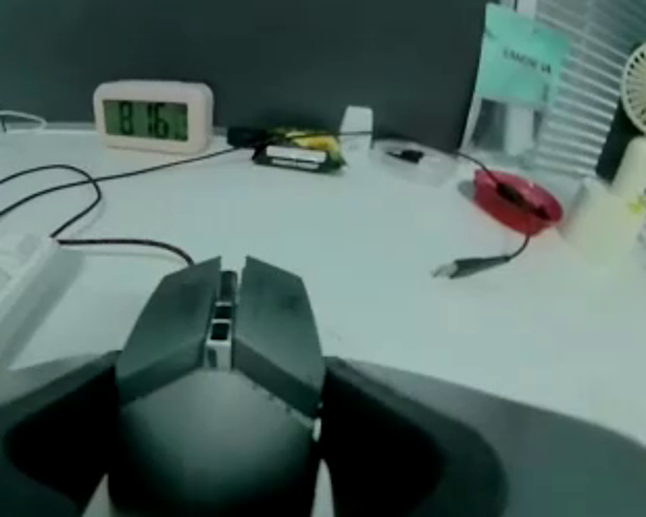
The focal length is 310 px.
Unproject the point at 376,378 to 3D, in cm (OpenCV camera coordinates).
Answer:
(1.7, 3.6, 9.8)

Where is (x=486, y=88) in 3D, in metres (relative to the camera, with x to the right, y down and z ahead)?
(0.220, -0.202, 0.368)

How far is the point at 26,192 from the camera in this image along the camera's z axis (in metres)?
0.191

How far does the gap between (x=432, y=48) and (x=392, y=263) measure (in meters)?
0.285

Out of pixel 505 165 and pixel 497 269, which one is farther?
pixel 505 165

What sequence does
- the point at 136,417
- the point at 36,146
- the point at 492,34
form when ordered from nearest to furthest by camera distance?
the point at 136,417 → the point at 36,146 → the point at 492,34

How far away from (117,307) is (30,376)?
0.083 meters

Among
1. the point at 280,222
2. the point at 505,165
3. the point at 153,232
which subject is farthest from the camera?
the point at 505,165

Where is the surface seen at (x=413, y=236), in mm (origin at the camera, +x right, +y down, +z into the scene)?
(71, -16, 254)

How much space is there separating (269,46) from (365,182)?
0.612ft

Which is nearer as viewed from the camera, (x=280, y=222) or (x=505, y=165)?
(x=280, y=222)

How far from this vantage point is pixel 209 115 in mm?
302

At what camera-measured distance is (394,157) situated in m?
0.374

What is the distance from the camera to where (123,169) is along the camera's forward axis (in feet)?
0.838

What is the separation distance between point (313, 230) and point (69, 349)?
0.174 m

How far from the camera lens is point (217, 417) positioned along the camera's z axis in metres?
0.087

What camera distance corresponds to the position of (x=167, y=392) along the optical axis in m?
0.086

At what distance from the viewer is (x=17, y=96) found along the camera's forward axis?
0.256 m

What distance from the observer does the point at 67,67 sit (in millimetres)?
255

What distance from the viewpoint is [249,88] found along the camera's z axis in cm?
32.7

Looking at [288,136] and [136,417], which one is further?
[288,136]

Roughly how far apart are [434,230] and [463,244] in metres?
0.026

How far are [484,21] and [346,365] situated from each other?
0.428 meters
